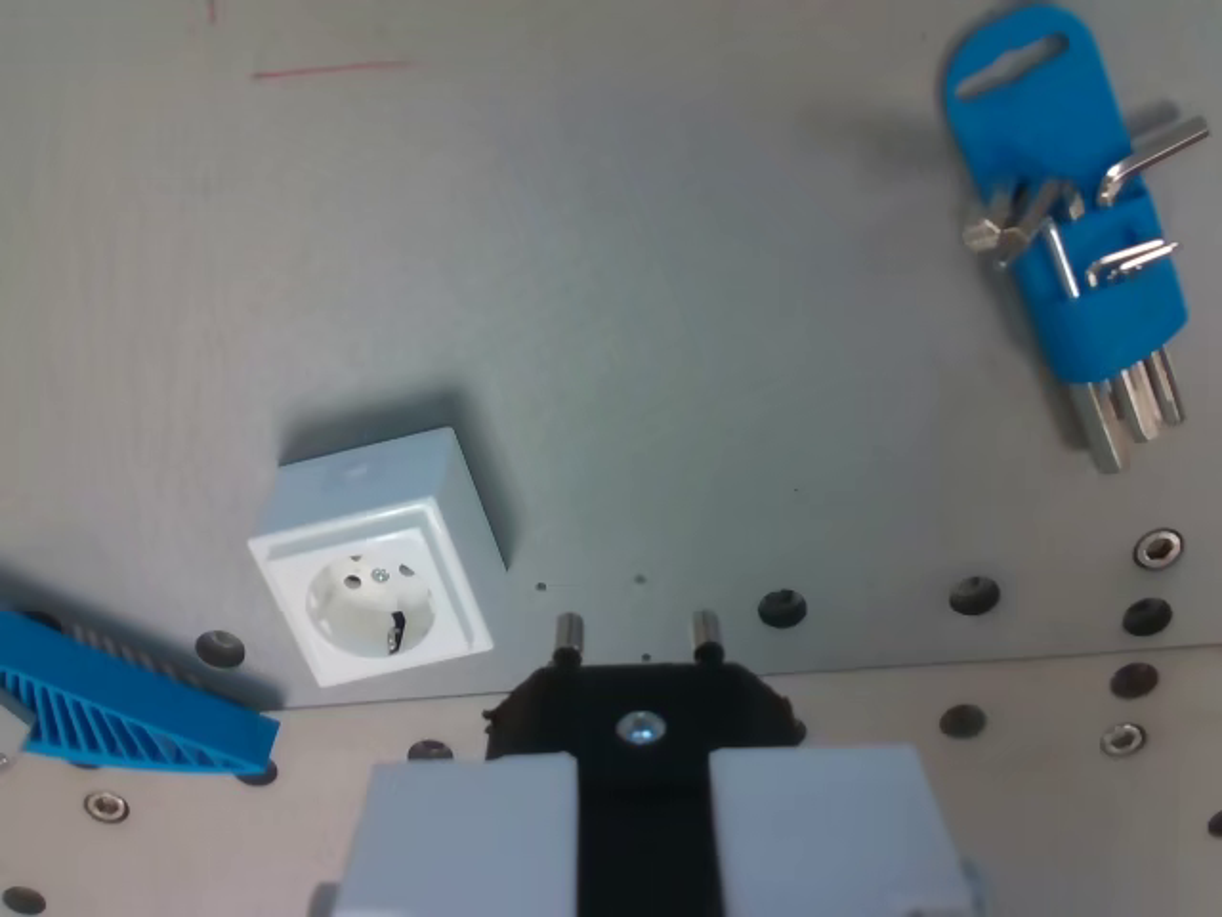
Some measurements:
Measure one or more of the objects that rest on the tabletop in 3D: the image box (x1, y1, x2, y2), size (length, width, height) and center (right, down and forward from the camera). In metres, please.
- blue hex key set: [943, 6, 1209, 472], [0.141, 0.072, 0.043], [0.150, -0.062, 0.338] m
- white power socket: [250, 428, 506, 686], [0.063, 0.061, 0.051], [-0.074, 0.030, 0.384] m

